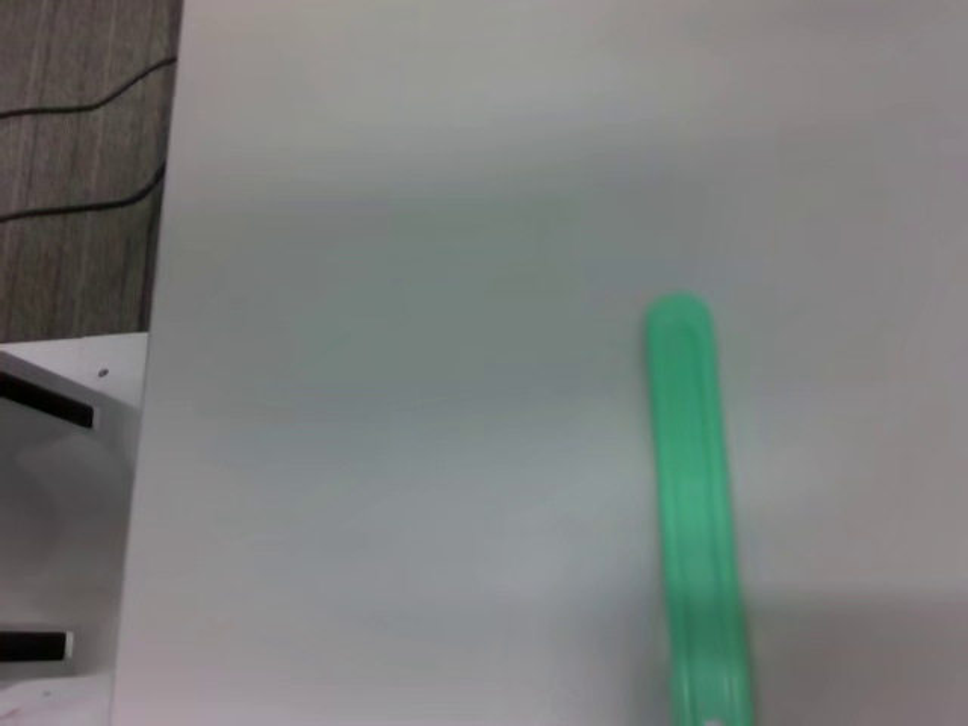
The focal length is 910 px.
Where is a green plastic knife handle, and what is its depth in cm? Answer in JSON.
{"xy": [704, 601], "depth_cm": 19.3}
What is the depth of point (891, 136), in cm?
22.0
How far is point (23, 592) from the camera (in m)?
0.567
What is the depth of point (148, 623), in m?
0.219
